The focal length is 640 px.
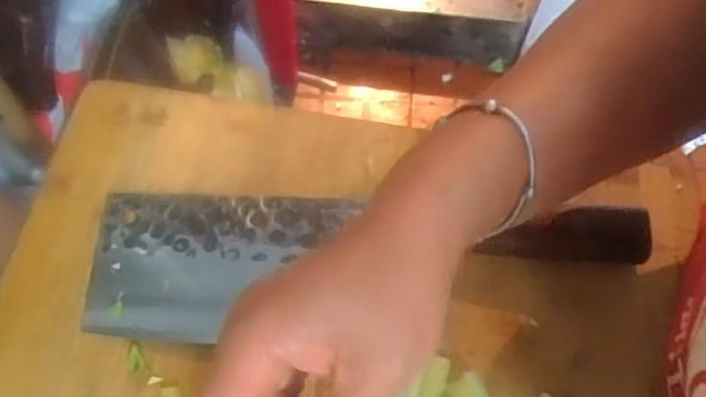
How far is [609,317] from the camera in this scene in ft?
1.182

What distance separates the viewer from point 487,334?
0.355 metres

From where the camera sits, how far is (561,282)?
367mm

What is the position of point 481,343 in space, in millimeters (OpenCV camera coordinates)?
(70, 79, 354)

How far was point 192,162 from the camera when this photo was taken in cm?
39.6

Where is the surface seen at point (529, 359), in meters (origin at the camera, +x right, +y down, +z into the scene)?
(0.096, 0.087, 0.350)

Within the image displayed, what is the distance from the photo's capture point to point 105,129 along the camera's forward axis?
1.323 feet

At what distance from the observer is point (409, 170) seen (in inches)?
9.88

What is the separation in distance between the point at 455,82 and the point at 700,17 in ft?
3.789

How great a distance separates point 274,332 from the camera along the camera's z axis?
0.726ft

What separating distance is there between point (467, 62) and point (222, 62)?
0.736 metres

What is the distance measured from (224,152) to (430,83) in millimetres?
1099

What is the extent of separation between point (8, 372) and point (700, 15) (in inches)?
15.04

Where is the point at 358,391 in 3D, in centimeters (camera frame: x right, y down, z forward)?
(0.2, 6.7, 22.6)

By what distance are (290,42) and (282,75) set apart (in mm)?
73

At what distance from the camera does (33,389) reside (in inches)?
13.17

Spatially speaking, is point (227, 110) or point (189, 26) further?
point (189, 26)

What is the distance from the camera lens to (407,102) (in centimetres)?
140.8

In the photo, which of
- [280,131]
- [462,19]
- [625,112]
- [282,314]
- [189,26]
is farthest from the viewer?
[462,19]

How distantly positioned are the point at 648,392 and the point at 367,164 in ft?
0.660

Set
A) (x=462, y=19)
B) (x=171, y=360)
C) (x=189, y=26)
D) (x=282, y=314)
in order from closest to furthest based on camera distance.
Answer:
(x=282, y=314) → (x=171, y=360) → (x=189, y=26) → (x=462, y=19)

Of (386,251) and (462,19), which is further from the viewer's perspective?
(462,19)
